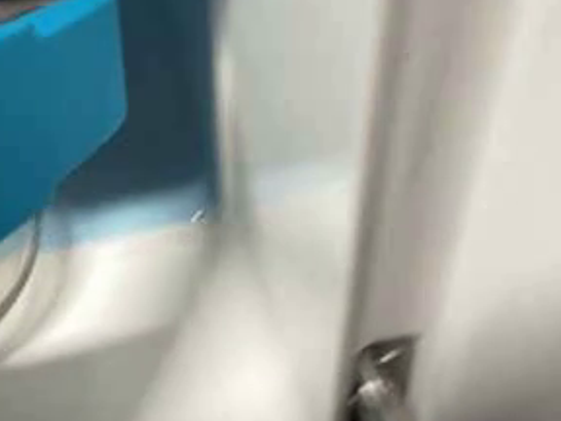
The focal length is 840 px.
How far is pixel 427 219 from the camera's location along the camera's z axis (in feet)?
0.43

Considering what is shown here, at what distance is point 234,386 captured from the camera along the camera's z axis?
208 millimetres

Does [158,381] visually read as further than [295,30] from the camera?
Yes

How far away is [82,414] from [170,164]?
0.08 meters

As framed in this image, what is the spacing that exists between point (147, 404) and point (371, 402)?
0.210ft

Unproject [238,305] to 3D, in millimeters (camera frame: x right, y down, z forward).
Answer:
(-11, 25, 222)

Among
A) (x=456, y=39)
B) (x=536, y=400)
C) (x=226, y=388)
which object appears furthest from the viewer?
(x=226, y=388)

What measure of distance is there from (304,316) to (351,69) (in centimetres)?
7.2

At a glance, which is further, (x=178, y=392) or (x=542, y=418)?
(x=178, y=392)

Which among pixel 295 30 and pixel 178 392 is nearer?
pixel 295 30

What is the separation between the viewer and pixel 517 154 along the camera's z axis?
0.11 metres

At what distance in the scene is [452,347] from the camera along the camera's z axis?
5.61 inches

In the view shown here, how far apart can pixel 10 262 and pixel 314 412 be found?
0.325 feet

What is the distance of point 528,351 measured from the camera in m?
0.13

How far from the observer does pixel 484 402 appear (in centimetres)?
14.1

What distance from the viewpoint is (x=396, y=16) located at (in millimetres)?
104

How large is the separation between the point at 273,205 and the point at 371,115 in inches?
2.73

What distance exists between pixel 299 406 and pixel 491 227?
0.09 m

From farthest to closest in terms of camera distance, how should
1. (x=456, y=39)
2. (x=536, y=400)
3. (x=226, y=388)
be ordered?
(x=226, y=388)
(x=536, y=400)
(x=456, y=39)

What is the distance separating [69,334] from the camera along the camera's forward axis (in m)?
0.22

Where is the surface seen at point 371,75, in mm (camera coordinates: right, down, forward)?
(12, -18, 110)

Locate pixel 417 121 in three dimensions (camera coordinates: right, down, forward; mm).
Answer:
(19, -12, 118)

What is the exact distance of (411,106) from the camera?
0.12 m
